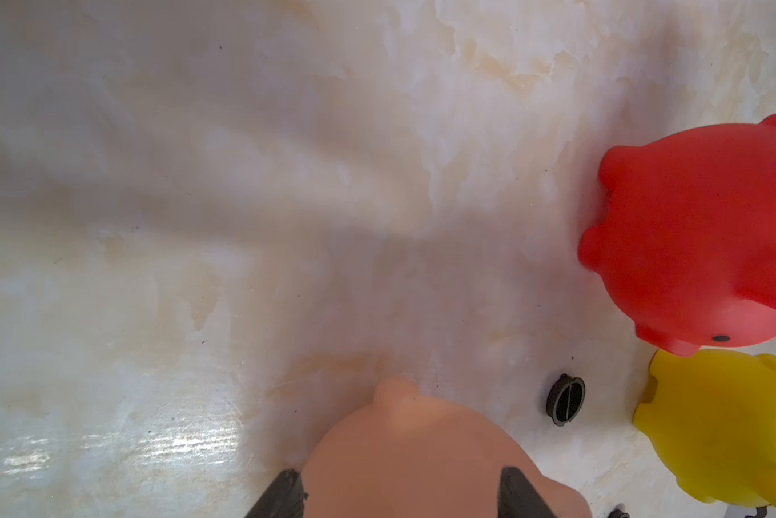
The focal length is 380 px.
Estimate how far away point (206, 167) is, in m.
0.13
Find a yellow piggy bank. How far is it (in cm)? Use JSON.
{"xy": [728, 417], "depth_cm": 28.9}
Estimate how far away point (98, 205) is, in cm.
11.7
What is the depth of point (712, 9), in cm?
26.3
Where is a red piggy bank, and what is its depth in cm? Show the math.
Location: (712, 243)
Endpoints: (703, 127), (722, 345)
Span in pixels = √((722 - 703)² + (345 - 127)²) = 219 px
Physical span ≈ 10.6 cm
Distance from the camera = focal length · physical span / span in pixels = 380 · 10.6 / 219 = 18.4 cm
